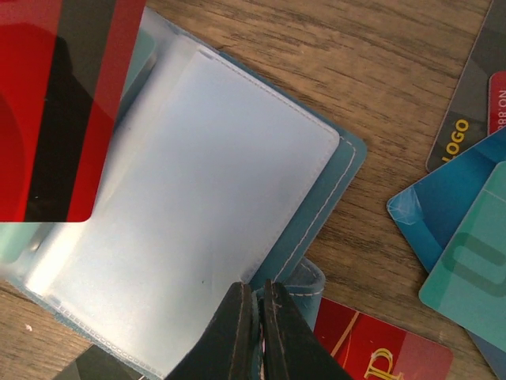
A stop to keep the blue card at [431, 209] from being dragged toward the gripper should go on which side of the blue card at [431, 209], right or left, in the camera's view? left
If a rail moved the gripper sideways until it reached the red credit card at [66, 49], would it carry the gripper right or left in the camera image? left
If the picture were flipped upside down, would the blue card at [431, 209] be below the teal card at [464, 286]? yes
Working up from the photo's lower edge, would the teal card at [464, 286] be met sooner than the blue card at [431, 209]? yes
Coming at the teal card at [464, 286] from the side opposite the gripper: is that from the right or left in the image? right
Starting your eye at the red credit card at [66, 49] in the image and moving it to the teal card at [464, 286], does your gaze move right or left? right
